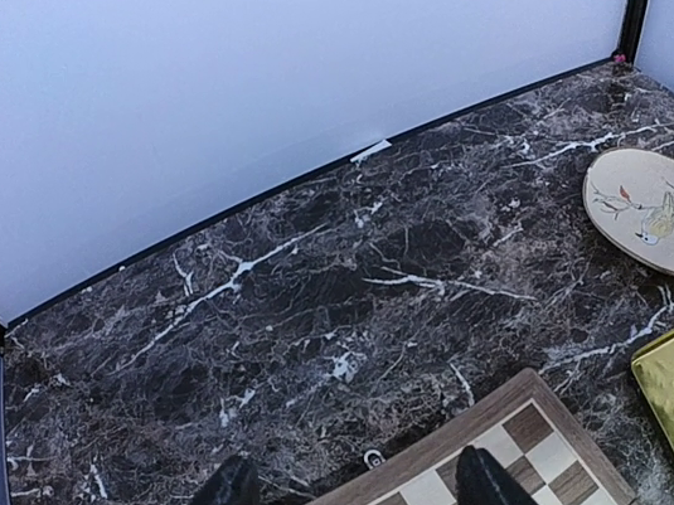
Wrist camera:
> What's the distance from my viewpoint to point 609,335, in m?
0.343 m
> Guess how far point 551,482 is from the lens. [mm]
259 mm
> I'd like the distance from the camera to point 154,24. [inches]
14.0 in
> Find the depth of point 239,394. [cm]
37.5 cm
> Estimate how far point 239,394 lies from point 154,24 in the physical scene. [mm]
362 mm
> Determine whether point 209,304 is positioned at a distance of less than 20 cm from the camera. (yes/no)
No
